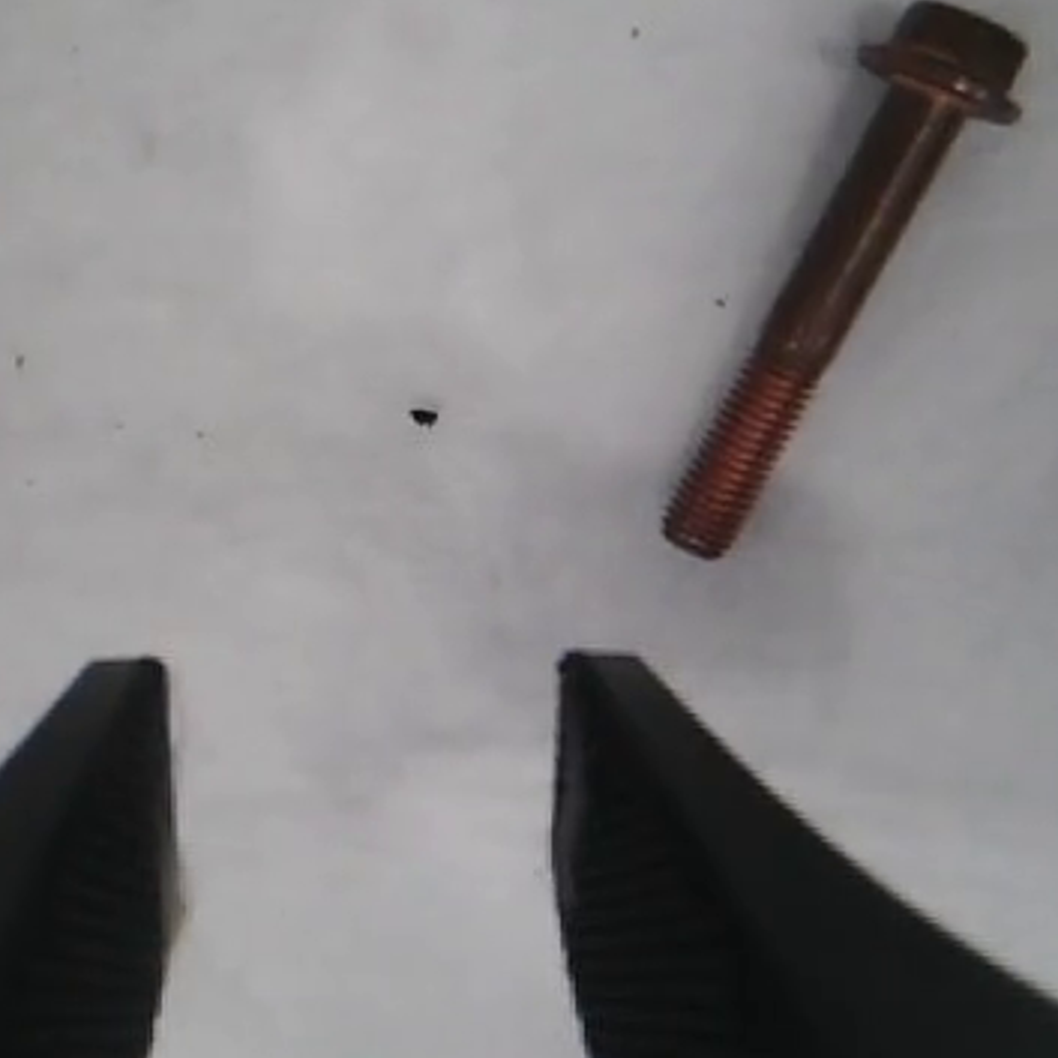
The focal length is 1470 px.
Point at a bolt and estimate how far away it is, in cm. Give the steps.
Position in the image: (843, 280)
Edges: (690, 457), (982, 18)
Size in the image = √((982 − 690)² + (457 − 18)²) = 527 px
Real size ≈ 6.6 cm
Distance = focal length × real size ÷ size in the image = 1470 × 6.6 ÷ 527 = 18.4 cm
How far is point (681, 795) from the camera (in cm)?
9.1
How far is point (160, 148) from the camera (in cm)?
21.8
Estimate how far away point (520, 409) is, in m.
0.207
